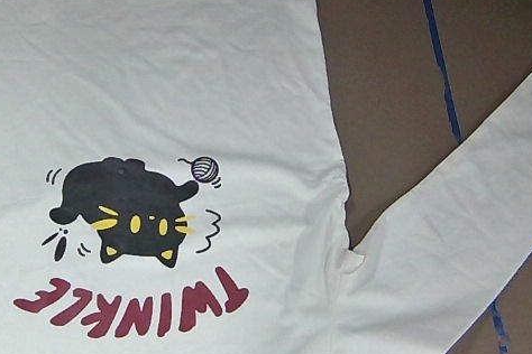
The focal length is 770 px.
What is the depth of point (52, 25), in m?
0.955
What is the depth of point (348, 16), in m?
0.981
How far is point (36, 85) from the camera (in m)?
0.916
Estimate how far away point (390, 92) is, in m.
0.935
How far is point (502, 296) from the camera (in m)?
0.838
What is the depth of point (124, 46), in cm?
94.2
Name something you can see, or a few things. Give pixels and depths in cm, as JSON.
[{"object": "cream long-sleeve cat shirt", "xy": [138, 308], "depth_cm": 81.1}]
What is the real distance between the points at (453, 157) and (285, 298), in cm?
26.8
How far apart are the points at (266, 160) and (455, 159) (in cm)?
21.9
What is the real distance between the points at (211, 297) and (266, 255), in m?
0.077
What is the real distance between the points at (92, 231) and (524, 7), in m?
0.630
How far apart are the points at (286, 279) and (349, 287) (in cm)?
6.6
